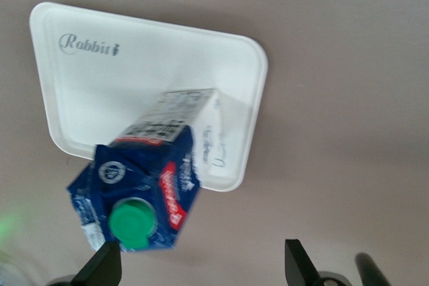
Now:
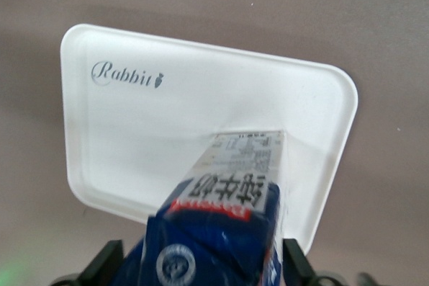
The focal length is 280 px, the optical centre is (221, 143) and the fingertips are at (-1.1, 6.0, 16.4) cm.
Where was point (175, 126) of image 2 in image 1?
[132, 87]
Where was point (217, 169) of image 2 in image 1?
[155, 118]
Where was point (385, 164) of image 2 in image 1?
[293, 113]
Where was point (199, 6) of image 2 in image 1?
out of view
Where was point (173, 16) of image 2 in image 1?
out of view
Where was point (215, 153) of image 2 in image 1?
[158, 107]
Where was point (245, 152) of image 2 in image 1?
[179, 105]
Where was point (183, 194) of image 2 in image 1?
[124, 133]
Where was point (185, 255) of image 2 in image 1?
[118, 165]
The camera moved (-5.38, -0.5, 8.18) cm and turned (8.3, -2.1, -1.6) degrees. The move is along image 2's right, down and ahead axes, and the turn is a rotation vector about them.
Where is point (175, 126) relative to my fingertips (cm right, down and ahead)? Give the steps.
In image 1: (132, 87)
Lens distortion: small
Without the rotation = (132, 87) rotated by (-8.3, 2.1, 1.6) degrees = (146, 126)
Shift in x = 146 - 175 = -29 px
Pixels from centre = 146 - 221 = -75 px
Depth = (focal length * move right - pixels from centre * move ahead) / shift = (280 * (-5.38) - (-75) * 8.18) / (-29) = (-1506.4 - (-613.5)) / (-29) = -892.9 / (-29) = 30.8 cm
Right of the camera = (x - centre x) * depth / focal length = (175 - 221) * 30.8 / 280 = -5.1 cm
Down from the camera = (y - centre y) * depth / focal length = (126 - 143) * 30.8 / 280 = -1.9 cm
Offset = (right, down, depth) - fingertips = (-5.1, -1.9, 30.8) - (-1.1, 6.0, 16.4) = (-4.0, -7.9, 14.4) cm
Between the fingers? no
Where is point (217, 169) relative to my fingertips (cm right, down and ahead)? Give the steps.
In image 1: (155, 118)
Lens distortion: small
Without the rotation = (155, 118) rotated by (-8.3, 2.1, 1.6) degrees = (166, 157)
Shift in x = 166 - 217 = -51 px
Pixels from centre = 166 - 221 = -55 px
Depth = (focal length * move right - pixels from centre * move ahead) / shift = (280 * (-5.38) - (-55) * 8.18) / (-51) = (-1506.4 - (-449.9)) / (-51) = -1056.5 / (-51) = 20.7 cm
Right of the camera = (x - centre x) * depth / focal length = (217 - 221) * 20.7 / 280 = -0.3 cm
Down from the camera = (y - centre y) * depth / focal length = (169 - 143) * 20.7 / 280 = 1.9 cm
Offset = (right, down, depth) - fingertips = (-0.3, 1.9, 20.7) - (-1.1, 6.0, 16.4) = (0.8, -4.1, 4.3) cm
Between the fingers? no
